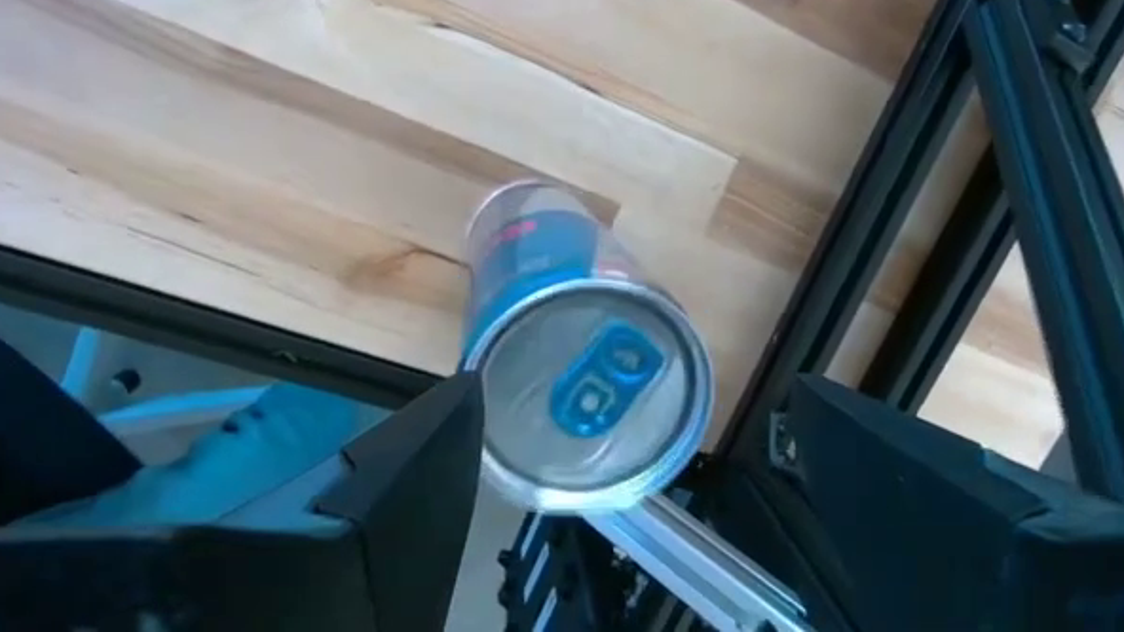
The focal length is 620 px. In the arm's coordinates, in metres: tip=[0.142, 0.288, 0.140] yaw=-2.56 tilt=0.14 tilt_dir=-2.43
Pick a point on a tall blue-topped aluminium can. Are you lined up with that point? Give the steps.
Tall blue-topped aluminium can: pixel (585, 350)
Where the gripper would land: (631, 346)
Gap right in the image: about -0.009 m
Gap up in the image: about 0.000 m
Image right, in the arm's axes = (cos(yaw), sin(yaw)) = (cos(-2.56), sin(-2.56)) = (-0.836, -0.549)
Image up, in the arm's axes = (-sin(yaw), cos(yaw)) = (0.549, -0.836)
Move = gap right * image right + gap up * image up = -0.009 * (-0.836, -0.549) + 0.000 * (0.549, -0.836) = (0.008, 0.005) m
Goal = tip + move = (0.142, 0.288) + (0.008, 0.005) = (0.150, 0.293) m
Length of the move = sqrt(0.008^2 + 0.005^2) = 0.009 m
Lined up (within 0.02 m)? 0.009 < 0.02, so yes
